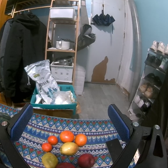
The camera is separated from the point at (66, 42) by 79.4 cm.
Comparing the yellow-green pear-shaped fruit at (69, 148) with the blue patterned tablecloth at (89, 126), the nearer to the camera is the yellow-green pear-shaped fruit.
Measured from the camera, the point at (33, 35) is 67.3 cm away.
